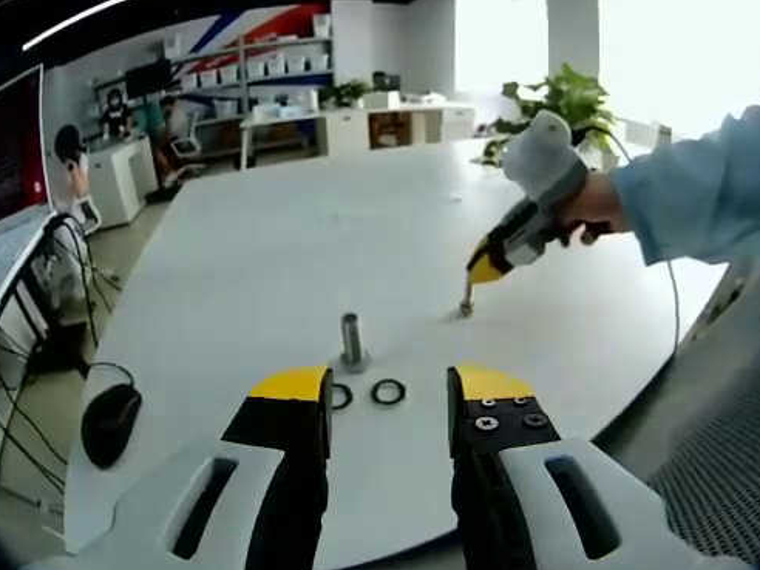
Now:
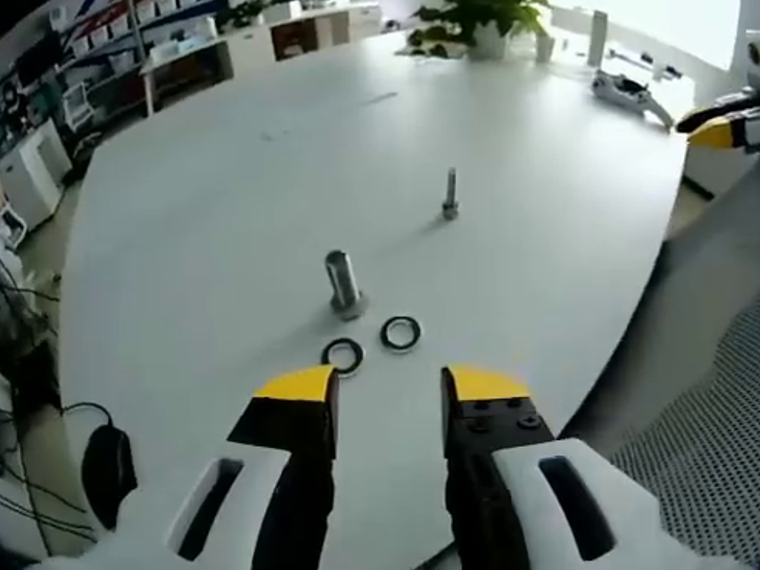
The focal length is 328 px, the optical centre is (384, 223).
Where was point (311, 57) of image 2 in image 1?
[400, 152]
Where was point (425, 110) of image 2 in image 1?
[479, 218]
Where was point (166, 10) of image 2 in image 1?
[274, 72]
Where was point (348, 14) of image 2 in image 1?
[442, 113]
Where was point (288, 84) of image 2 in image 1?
[370, 172]
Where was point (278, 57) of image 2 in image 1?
[372, 145]
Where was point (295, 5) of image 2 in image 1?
[394, 96]
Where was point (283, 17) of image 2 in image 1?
[381, 106]
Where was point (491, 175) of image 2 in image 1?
[517, 283]
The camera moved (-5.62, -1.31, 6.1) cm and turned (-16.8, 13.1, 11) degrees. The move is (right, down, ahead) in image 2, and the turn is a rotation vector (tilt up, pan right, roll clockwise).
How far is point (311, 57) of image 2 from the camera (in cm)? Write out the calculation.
In image 1: (400, 152)
Lens distortion: too large to triangulate
Depth by eye ≈ 99.3 cm
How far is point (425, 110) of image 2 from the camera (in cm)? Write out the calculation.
In image 1: (479, 218)
Lens distortion: small
With the camera's turn undone = (479, 218) rotated by (16.8, -13.1, -11) degrees = (392, 109)
Shift in x = 392 - 425 = -33 px
Pixels from centre = 392 - 384 = 8 px
Depth = (focal length × move right - pixels from centre × move ahead) / shift = (328 × (-5.62) - 8 × 6.1) / (-33) = (-1843.36 - 48.8) / (-33) = -1892.16 / (-33) = 57.3 cm
